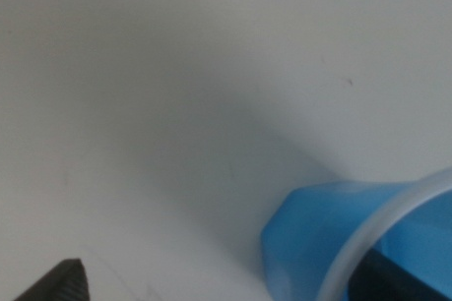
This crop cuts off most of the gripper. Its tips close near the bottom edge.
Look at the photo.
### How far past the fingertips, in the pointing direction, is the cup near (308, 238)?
approximately 2.8 cm

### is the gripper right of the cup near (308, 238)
nope

